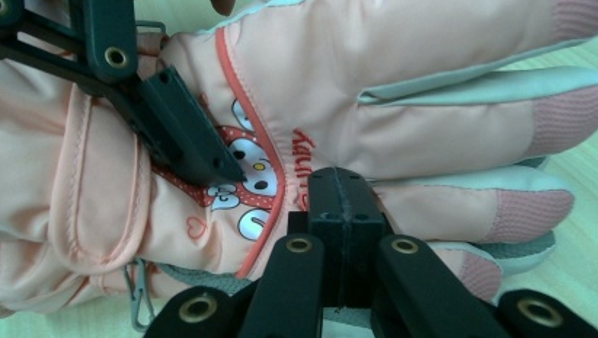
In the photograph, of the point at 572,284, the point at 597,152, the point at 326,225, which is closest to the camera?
the point at 326,225

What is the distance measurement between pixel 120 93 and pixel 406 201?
0.297 ft

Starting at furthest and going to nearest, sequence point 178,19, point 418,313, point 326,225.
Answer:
point 178,19 > point 326,225 > point 418,313

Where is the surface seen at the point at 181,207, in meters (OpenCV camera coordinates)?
(-0.044, 0.014, 0.119)

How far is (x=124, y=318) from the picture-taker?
12.8 cm

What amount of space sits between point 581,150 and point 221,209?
16.7 centimetres

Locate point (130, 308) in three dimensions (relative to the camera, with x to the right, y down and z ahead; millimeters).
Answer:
(-70, 57, 130)

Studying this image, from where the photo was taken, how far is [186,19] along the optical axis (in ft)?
0.710

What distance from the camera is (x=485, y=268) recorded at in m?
0.099

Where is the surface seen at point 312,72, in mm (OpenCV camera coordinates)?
(4, -32, 105)

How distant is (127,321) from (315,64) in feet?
0.407

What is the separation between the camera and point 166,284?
123 millimetres

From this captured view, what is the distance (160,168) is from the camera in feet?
0.391

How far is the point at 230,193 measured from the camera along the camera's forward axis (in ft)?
0.417

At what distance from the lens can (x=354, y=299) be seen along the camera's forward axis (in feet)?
0.246

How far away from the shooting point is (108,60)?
0.277ft

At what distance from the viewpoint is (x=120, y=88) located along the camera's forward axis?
92 millimetres

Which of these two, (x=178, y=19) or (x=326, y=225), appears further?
(x=178, y=19)

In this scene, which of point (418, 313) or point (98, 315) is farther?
point (98, 315)

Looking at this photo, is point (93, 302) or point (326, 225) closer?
point (326, 225)

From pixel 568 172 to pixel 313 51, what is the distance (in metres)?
0.132

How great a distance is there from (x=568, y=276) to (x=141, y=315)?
0.172 meters

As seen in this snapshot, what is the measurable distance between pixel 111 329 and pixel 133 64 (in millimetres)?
106
